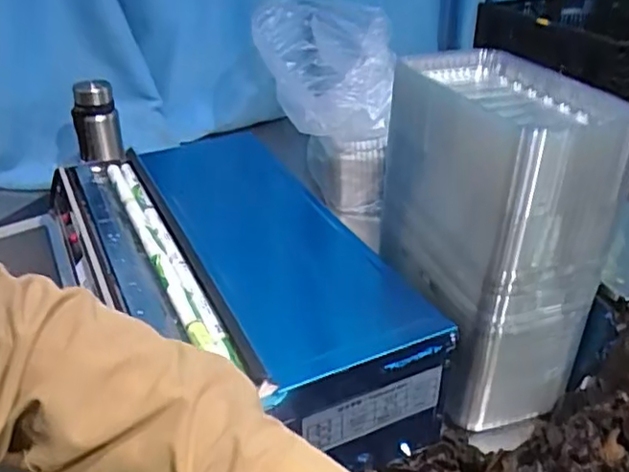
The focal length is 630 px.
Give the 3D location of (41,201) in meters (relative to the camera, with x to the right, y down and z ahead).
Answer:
(-0.476, -0.060, 1.094)

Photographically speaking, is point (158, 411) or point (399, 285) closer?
point (158, 411)

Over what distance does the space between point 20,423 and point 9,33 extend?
956mm

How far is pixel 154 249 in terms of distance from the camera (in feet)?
2.191

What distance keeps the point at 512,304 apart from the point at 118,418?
385 millimetres

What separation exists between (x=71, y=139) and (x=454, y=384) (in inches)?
32.46

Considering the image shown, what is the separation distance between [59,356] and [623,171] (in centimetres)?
47.1

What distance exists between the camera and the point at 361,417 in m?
0.556

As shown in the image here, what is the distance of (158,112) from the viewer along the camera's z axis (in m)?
1.237

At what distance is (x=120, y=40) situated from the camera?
1.214 metres

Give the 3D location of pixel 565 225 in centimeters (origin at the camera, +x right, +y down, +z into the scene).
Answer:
(21.9, -0.9, 55.7)

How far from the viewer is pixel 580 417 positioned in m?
0.638

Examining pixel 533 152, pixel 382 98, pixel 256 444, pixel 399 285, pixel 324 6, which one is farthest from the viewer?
pixel 324 6

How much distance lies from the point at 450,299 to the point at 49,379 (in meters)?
0.409

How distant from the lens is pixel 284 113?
133.0 centimetres

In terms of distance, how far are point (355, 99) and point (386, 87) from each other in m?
0.080

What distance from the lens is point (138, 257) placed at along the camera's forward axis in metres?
0.667

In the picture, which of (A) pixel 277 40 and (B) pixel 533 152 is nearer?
(B) pixel 533 152

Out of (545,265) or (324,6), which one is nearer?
(545,265)

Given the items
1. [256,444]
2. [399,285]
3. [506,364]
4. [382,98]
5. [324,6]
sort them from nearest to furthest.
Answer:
[256,444], [506,364], [399,285], [382,98], [324,6]

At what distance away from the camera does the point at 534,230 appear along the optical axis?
0.554 m

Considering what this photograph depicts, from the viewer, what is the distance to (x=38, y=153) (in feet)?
3.715

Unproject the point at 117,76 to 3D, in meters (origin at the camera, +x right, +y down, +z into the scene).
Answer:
(-0.394, -0.319, 1.256)
